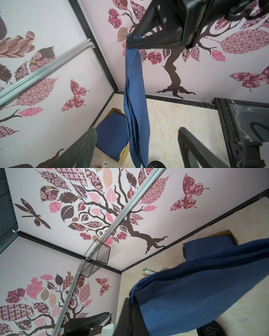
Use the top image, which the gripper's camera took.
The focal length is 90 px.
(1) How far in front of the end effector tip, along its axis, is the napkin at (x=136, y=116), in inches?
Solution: 1.8
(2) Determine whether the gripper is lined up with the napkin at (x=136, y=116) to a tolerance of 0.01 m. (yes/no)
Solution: no
